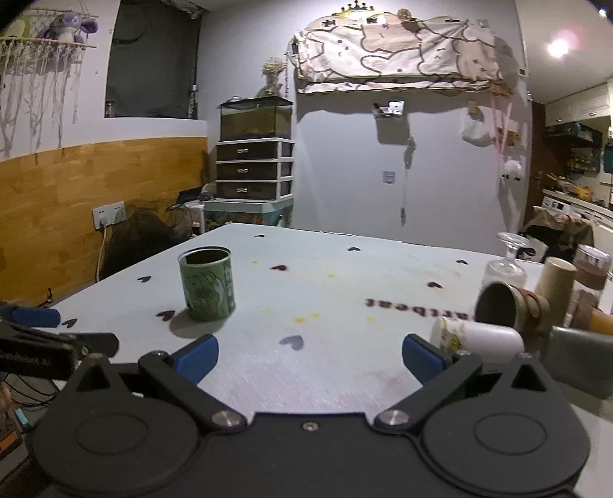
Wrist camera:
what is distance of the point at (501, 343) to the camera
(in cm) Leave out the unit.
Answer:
22.5
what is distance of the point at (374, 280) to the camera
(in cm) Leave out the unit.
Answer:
48.6
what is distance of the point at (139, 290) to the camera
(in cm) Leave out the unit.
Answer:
42.2
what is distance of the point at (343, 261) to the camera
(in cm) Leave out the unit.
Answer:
56.7
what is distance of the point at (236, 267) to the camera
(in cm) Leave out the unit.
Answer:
52.8
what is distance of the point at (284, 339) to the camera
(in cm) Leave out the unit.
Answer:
33.0
